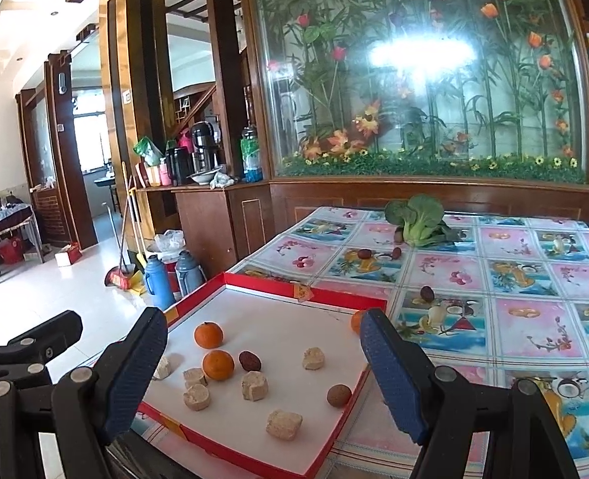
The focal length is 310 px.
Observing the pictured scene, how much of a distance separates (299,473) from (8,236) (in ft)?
14.203

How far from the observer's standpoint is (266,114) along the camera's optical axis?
159.7 centimetres

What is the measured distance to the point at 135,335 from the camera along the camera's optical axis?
8.6cm

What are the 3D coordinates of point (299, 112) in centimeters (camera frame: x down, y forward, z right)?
(-67.7, 156.8, 3.4)

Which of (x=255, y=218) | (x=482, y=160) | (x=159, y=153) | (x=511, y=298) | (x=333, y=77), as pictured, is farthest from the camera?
(x=159, y=153)

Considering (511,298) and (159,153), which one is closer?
(511,298)

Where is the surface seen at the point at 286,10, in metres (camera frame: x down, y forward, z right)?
(-1.241, 1.364, -0.012)

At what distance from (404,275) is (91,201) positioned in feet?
14.439

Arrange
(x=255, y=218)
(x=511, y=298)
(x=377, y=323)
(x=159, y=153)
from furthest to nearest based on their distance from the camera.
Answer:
(x=159, y=153) → (x=255, y=218) → (x=511, y=298) → (x=377, y=323)

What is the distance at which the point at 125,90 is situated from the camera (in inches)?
71.46

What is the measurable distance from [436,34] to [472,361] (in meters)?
1.461

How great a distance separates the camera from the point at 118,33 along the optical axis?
167.1cm

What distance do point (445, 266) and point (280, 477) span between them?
445mm

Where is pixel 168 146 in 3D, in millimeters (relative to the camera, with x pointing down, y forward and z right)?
(-671, 2033, -898)

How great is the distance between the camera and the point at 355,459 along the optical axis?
0.672 feet

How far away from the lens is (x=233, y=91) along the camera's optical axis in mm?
1666

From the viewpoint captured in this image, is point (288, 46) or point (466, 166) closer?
point (466, 166)

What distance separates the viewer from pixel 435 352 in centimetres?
31.7

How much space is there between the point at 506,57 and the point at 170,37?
4.365m

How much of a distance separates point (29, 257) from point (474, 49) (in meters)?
4.582

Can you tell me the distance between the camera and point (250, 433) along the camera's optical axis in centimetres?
23.5

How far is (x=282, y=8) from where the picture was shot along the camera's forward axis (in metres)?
1.366
